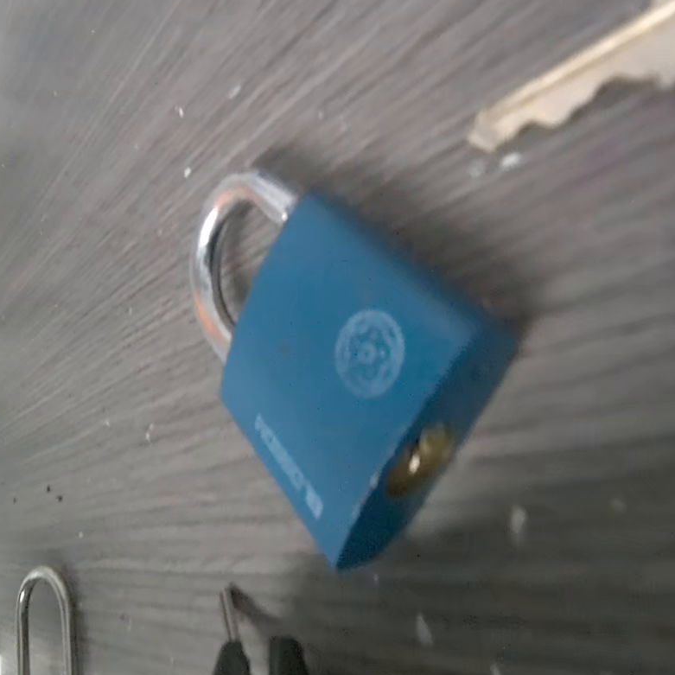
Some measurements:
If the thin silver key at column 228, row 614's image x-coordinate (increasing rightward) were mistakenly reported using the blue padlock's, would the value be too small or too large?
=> too large
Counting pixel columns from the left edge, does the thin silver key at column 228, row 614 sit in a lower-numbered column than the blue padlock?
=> yes
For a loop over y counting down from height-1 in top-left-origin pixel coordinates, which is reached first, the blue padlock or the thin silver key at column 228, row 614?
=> the thin silver key
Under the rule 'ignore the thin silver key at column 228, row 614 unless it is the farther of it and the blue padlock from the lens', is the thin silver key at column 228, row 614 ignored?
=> no
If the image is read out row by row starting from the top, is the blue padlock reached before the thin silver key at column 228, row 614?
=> yes
